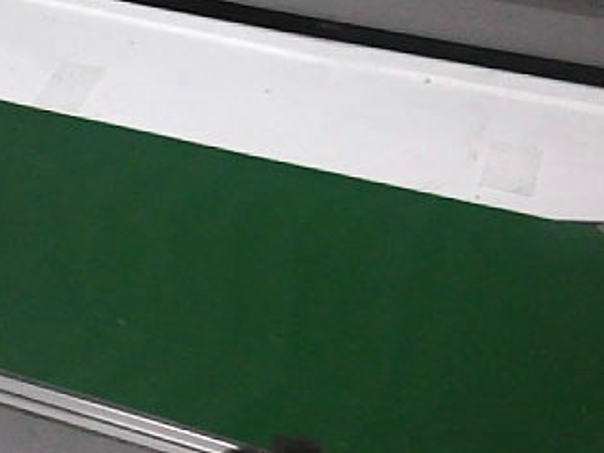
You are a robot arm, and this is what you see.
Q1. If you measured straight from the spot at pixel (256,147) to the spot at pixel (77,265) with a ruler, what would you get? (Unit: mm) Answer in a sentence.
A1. The segment joining the spot at pixel (256,147) and the spot at pixel (77,265) has a length of 185 mm.

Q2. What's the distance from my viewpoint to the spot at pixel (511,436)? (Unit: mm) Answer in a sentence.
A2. Looking through the camera, the spot at pixel (511,436) is about 342 mm away.

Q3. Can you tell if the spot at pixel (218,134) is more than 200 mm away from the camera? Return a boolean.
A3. true

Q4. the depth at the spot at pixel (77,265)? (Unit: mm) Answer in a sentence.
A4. Relative to the camera, the spot at pixel (77,265) sits at a depth of 397 mm.

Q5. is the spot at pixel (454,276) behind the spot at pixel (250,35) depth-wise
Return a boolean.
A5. false

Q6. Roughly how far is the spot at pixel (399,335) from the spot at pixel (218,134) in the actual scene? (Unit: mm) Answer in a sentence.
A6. The real-world distance between the spot at pixel (399,335) and the spot at pixel (218,134) is approximately 233 mm.

